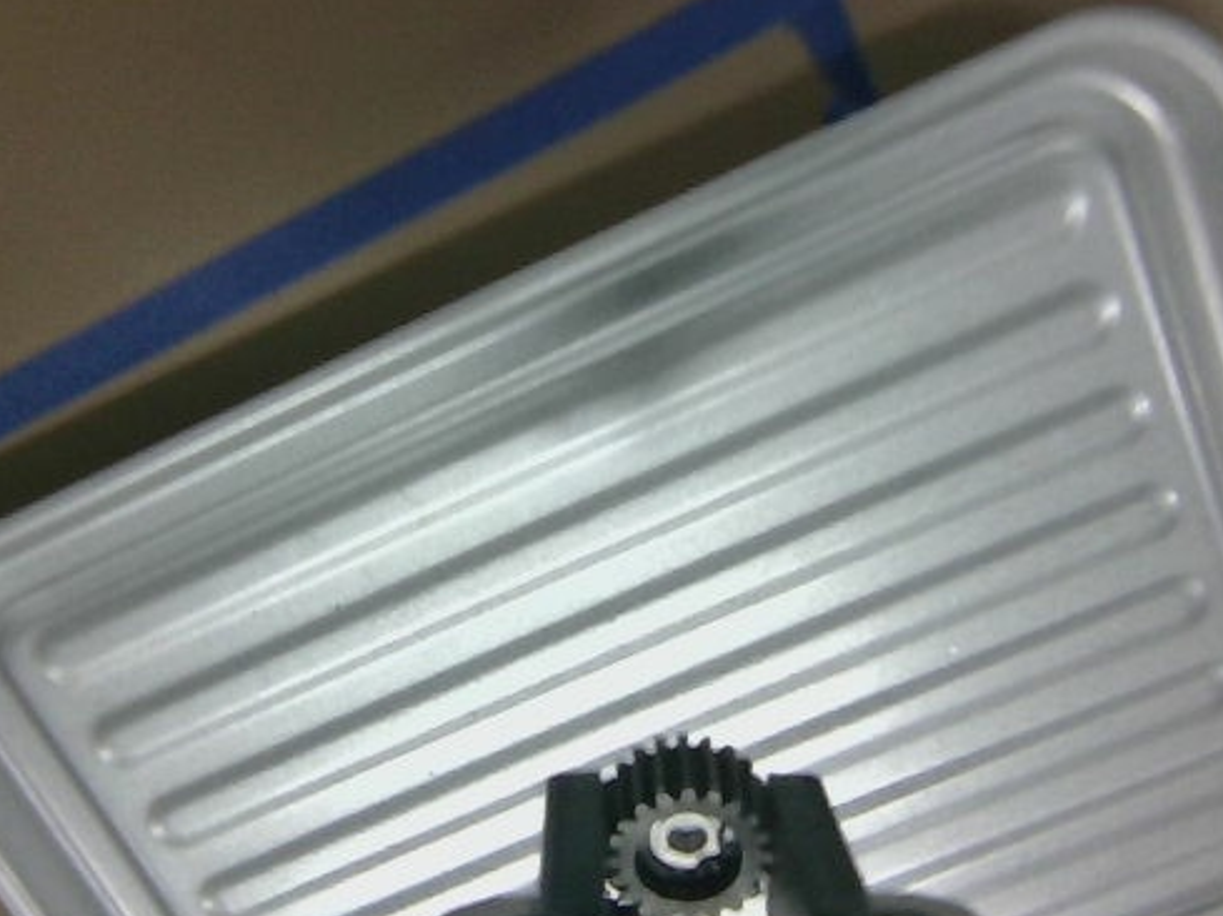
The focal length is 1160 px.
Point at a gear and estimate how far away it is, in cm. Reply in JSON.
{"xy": [684, 829], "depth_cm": 14.2}
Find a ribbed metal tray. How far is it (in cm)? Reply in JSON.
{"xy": [906, 469], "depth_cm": 21.1}
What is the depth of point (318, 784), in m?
0.227
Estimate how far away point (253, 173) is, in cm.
19.7
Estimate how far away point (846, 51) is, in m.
0.193
